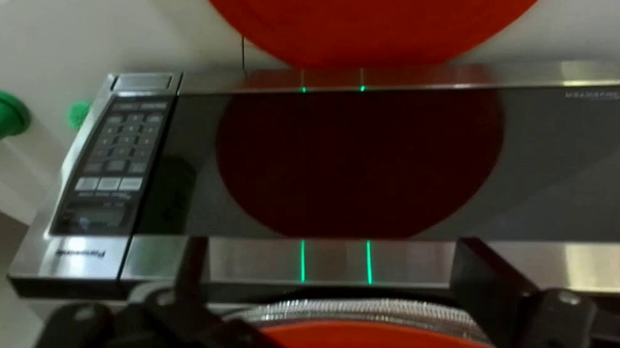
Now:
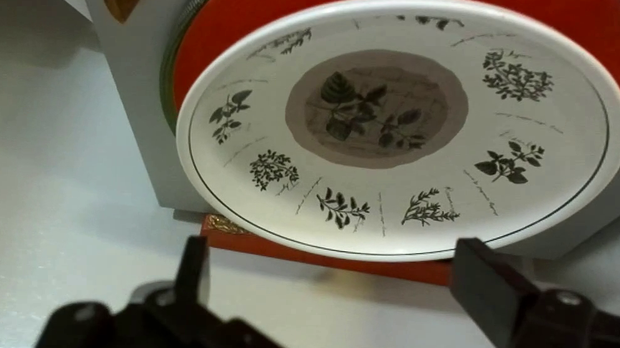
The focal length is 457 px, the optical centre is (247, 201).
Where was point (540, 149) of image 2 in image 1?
out of view
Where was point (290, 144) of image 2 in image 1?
out of view
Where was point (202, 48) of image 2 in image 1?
out of view
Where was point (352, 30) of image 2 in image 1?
out of view
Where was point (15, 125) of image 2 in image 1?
out of view
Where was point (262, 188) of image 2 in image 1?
out of view
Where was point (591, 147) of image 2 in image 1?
out of view
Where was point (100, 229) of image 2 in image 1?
out of view
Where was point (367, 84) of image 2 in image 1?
out of view
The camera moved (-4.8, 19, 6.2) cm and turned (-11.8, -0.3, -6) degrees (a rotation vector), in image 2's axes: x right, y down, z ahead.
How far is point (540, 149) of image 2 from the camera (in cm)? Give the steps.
Same point in image 1: out of view, so can't triangulate
Depth by eye ≈ 36.9 cm
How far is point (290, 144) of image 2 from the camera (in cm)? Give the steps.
Same point in image 1: out of view, so can't triangulate
Depth by eye ≈ 45.2 cm
